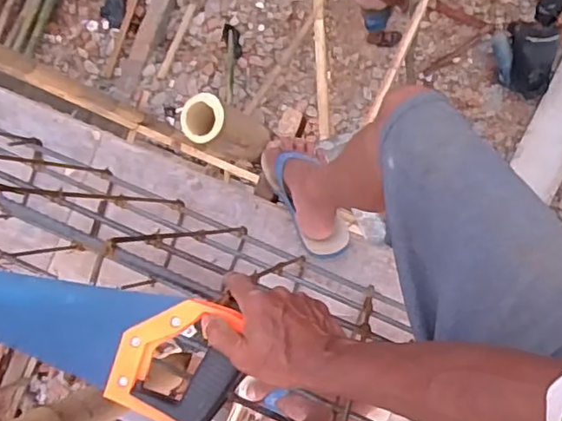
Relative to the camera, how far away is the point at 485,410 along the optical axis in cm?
33.9

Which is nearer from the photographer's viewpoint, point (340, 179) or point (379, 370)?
point (379, 370)

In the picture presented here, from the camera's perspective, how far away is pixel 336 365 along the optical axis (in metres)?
0.474

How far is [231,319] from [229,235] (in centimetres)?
52.7

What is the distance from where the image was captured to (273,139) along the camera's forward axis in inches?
45.34

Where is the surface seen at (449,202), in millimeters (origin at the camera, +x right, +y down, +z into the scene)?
(151, -7, 518)

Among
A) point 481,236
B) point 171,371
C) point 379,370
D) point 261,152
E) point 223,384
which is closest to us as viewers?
point 379,370

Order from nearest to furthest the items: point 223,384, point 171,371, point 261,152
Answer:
point 223,384 → point 171,371 → point 261,152

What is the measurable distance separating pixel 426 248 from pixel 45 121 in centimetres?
91.8

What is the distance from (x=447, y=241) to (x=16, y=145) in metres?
0.906

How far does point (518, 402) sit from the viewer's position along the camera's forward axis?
0.313 metres

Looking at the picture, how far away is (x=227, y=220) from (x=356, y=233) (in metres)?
0.243

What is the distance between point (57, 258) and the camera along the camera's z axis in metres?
1.189

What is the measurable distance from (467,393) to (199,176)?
821 mm

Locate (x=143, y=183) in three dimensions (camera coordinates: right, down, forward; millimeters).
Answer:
(-251, -49, 1146)

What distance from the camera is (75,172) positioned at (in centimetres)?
115.7

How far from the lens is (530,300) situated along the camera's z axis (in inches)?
17.75

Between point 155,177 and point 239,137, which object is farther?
point 155,177

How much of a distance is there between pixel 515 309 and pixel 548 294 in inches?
1.12

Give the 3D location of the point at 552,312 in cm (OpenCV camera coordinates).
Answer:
(21.2, 8.0, 44.1)

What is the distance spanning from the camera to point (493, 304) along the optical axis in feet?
1.527

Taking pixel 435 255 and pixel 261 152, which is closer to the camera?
pixel 435 255

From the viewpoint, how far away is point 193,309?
0.558m
